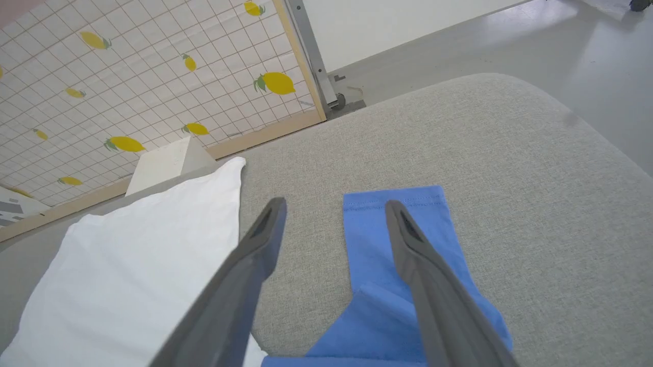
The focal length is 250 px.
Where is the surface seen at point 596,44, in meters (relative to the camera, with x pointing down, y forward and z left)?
(-0.445, 0.761, -0.871)

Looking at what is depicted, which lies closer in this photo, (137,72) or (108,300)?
(108,300)

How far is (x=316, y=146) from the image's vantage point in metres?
0.36

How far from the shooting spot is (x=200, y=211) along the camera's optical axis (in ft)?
1.09

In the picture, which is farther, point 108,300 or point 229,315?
point 108,300

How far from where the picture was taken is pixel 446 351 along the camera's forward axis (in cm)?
5.7

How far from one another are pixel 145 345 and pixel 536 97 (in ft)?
1.72

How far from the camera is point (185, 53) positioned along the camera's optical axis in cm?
69.9

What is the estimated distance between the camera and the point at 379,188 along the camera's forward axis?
27.8 cm

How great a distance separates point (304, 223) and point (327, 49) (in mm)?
847

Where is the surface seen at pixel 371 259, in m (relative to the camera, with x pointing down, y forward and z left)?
(0.071, 0.228, -0.041)

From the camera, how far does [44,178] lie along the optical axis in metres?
0.94

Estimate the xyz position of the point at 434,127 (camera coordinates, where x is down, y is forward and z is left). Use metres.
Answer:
(-0.069, 0.316, -0.136)

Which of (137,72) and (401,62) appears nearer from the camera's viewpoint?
(137,72)

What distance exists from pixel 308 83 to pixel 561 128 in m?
0.70

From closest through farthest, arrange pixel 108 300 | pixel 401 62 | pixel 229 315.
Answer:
pixel 229 315
pixel 108 300
pixel 401 62

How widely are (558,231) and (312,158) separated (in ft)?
0.87

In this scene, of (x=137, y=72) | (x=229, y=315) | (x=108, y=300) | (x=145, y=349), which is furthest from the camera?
(x=137, y=72)

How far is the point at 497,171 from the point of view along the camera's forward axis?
0.837 ft

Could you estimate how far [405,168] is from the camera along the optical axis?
0.28 metres

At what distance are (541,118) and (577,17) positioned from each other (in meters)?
1.01

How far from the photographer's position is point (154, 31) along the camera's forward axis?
2.112ft

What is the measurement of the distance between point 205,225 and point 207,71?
613 mm
